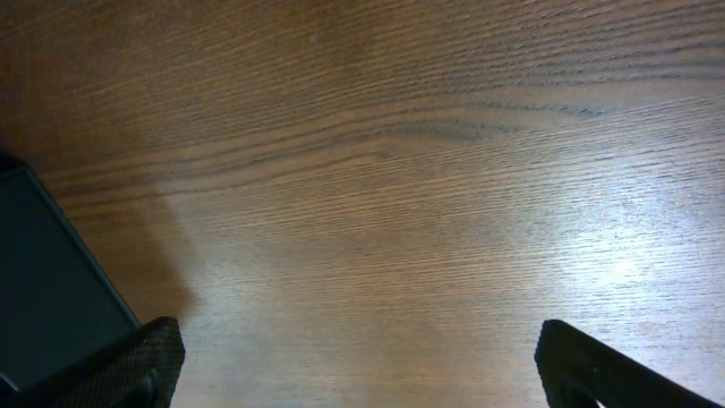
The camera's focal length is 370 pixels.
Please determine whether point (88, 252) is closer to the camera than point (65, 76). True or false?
false
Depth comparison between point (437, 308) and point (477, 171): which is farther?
Point (437, 308) is farther.
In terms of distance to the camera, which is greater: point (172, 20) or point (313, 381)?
Point (313, 381) is the farther one.
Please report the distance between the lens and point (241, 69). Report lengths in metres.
About 0.180 meters from the camera.
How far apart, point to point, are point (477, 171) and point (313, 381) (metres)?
Somewhere around 0.217 meters.
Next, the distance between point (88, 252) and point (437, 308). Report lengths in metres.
Best guess: 0.252 meters.
